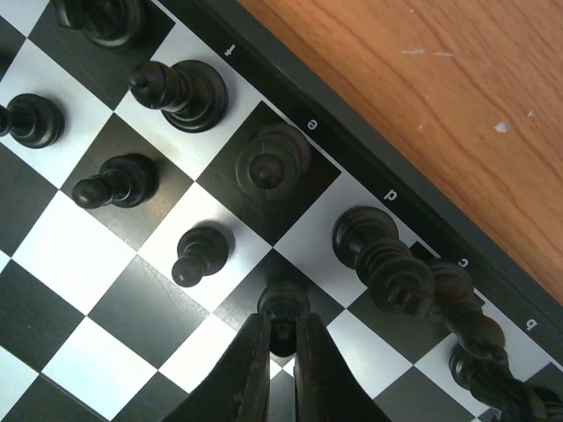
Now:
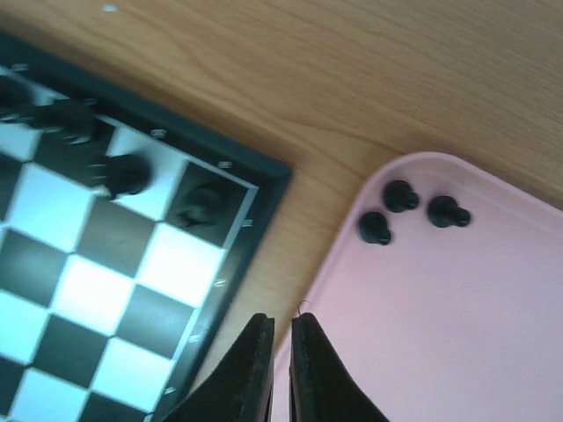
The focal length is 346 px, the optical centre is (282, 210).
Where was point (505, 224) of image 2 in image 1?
out of view
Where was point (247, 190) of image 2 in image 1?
out of view
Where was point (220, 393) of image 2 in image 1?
on the gripper
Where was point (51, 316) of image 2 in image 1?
out of view
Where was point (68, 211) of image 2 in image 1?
[368, 375]
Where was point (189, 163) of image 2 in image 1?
[550, 369]
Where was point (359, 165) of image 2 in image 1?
out of view
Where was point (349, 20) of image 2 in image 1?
out of view
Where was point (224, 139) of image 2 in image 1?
out of view
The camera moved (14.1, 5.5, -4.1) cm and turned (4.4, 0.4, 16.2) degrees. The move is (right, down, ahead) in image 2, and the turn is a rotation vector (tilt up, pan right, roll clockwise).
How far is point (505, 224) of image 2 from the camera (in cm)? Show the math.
Same point in image 1: out of view, so can't triangulate
Estimated depth ≈ 17.0 cm
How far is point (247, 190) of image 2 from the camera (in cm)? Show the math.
Same point in image 1: out of view, so can't triangulate
Estimated depth ≈ 15.3 cm
